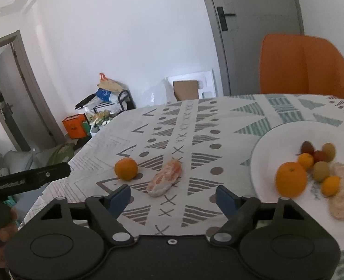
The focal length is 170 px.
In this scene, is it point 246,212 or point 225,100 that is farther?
point 225,100

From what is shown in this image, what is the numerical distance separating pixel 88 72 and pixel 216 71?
4.790ft

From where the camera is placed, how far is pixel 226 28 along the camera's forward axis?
121.4 centimetres

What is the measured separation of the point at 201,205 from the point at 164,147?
0.136m

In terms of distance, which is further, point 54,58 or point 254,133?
point 54,58

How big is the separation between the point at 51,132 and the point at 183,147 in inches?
110.24

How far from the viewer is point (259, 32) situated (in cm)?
114.4

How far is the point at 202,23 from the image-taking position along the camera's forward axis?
1.248m

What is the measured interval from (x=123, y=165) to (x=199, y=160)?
11.7 centimetres

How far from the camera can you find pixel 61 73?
1875 mm

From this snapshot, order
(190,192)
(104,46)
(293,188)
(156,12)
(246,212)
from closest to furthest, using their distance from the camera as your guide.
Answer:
(246,212)
(293,188)
(190,192)
(156,12)
(104,46)

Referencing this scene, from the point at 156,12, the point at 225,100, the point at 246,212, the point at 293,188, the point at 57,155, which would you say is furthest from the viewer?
the point at 57,155

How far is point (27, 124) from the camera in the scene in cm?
207.3

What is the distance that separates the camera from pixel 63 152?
2109mm

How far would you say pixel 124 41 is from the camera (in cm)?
150.2

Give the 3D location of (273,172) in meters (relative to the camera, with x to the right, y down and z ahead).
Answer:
(0.125, 0.039, 0.185)

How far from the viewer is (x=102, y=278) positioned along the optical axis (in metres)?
0.034

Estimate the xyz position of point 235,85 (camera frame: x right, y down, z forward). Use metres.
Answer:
(0.594, -0.514, 1.498)

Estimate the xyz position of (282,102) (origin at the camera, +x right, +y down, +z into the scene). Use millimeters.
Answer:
(262, -93, 344)

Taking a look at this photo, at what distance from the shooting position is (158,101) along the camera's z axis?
5.201 ft

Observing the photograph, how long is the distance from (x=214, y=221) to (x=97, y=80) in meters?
2.074

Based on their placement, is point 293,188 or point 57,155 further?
point 57,155

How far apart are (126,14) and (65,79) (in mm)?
1222
